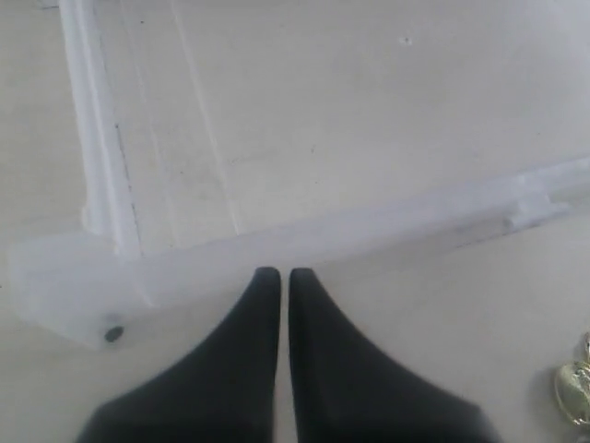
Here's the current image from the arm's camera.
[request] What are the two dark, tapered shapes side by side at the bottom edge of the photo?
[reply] They are the fingers of the gripper.
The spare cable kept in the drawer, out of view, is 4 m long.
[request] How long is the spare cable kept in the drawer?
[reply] 4 m long
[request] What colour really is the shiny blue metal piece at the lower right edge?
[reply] Gold
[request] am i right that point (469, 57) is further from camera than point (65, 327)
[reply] yes
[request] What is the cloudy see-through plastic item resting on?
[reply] It is resting on a pale, flat surface.
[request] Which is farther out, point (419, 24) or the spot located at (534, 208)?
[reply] point (419, 24)
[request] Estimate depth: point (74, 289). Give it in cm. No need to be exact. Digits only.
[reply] 18
